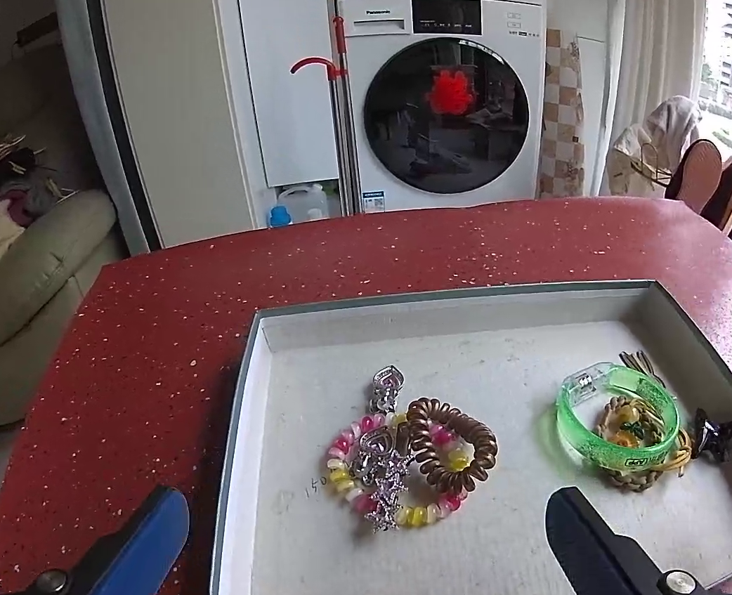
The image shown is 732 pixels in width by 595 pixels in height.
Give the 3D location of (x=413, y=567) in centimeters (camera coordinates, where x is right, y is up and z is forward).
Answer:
(2.1, -11.5, 16.0)

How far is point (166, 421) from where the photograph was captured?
245 mm

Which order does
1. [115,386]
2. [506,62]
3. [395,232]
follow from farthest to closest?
[506,62] > [395,232] > [115,386]

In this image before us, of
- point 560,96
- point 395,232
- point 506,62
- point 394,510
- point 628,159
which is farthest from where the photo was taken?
point 560,96

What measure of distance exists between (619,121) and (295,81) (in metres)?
0.95

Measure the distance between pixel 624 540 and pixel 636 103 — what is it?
4.396 ft

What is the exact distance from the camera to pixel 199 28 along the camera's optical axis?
0.75 meters

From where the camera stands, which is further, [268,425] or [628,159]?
[628,159]

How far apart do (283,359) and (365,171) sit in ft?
3.53

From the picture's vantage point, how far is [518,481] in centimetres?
19.0

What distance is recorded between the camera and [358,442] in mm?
210

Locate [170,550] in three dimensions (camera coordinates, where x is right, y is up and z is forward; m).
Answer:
(-0.050, -0.061, 0.086)

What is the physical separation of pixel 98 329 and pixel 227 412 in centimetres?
18.6

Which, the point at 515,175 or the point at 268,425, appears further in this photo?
the point at 515,175

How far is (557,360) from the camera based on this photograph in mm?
258

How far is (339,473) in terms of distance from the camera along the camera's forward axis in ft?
0.64

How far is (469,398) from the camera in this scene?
238mm

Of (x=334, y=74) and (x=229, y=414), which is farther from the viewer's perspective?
(x=334, y=74)

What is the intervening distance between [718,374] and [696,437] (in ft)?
0.16

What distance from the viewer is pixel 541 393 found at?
0.775 ft

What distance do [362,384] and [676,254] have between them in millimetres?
367

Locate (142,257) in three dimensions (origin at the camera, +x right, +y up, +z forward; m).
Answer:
(-0.247, 0.052, 0.436)

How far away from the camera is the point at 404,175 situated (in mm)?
1279
